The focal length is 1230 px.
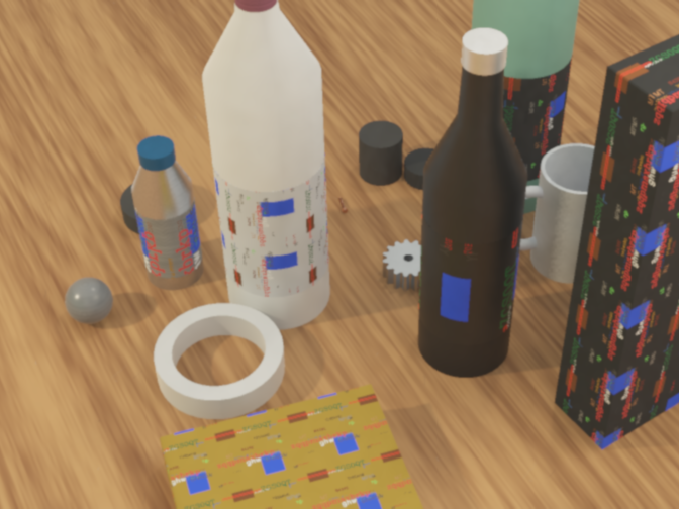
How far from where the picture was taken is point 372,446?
0.91 meters

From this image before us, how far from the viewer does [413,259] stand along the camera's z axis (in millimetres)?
1073

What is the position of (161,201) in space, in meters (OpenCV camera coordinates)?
(-0.146, -0.043, 1.010)

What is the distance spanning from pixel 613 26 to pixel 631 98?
64.5cm

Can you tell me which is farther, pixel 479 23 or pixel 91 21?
pixel 91 21

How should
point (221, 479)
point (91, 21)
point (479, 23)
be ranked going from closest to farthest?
point (221, 479), point (479, 23), point (91, 21)

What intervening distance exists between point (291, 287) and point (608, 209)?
0.30m

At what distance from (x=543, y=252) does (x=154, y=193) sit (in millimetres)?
337

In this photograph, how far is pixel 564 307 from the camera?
105.4 centimetres

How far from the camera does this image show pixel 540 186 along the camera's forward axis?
1.03 meters

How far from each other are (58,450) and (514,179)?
1.338 ft

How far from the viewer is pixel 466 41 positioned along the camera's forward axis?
0.82m

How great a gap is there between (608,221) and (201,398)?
0.35 metres

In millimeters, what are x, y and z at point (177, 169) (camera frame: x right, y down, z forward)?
(-133, -70, 1012)

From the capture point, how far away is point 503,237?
89.9 cm

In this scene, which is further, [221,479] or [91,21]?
[91,21]

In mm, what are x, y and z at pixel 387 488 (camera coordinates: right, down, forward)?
(35, 168, 886)

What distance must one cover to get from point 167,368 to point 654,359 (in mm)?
378

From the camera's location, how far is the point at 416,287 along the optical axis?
1069 millimetres

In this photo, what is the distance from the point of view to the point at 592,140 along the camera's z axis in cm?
121.5

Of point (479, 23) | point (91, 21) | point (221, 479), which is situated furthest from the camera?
point (91, 21)

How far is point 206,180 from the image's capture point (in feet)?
3.89
